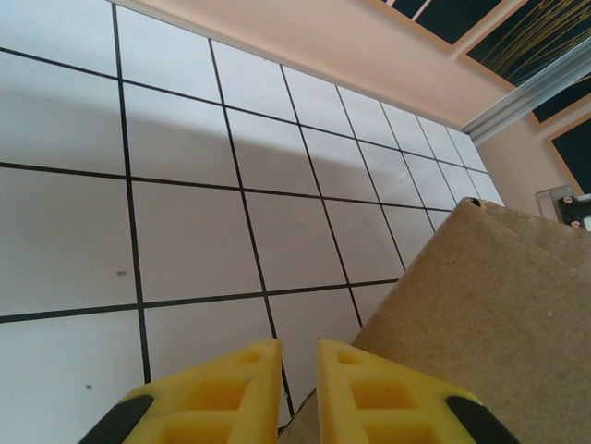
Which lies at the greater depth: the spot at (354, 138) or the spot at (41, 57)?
The spot at (354, 138)
